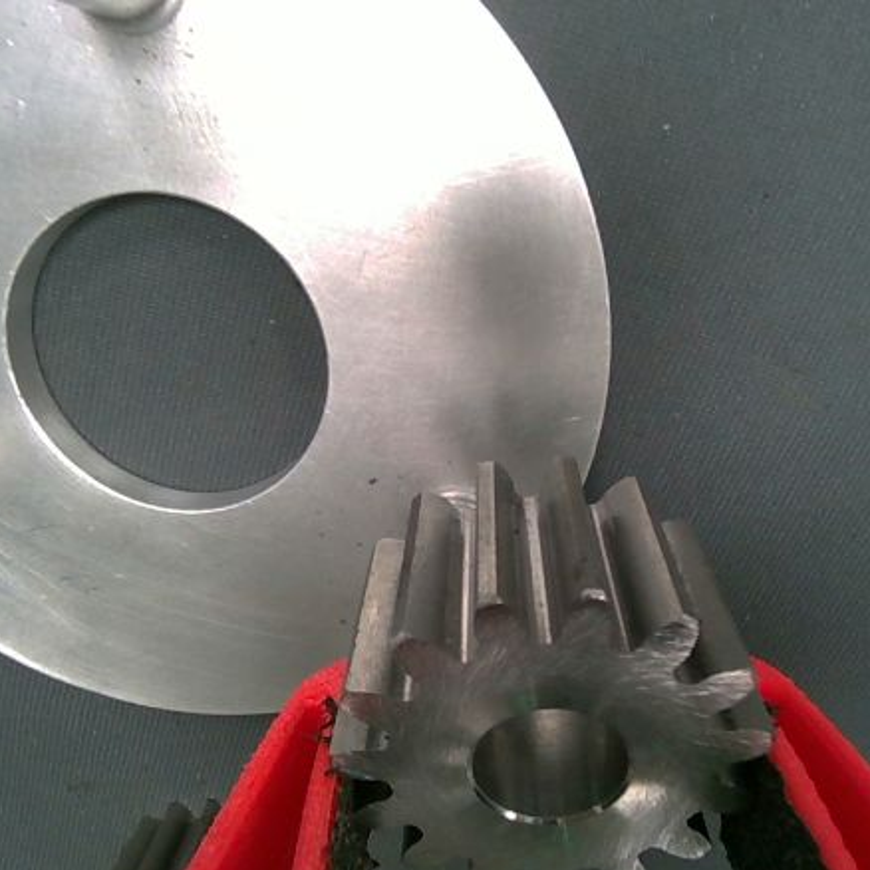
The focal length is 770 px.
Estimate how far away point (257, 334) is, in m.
0.12
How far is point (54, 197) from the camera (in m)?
0.10
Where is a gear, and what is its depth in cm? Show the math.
Pixel: (551, 704)
Edge pixels: (356, 638), (767, 728)
Size in the image = sqrt((767 - 356)^2 + (728 - 638)^2) = 421 px
Physical size ≈ 4.1 cm
Distance = focal length * physical size / size in the image = 770 * 4.1 / 421 = 7.5 cm
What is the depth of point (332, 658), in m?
0.13
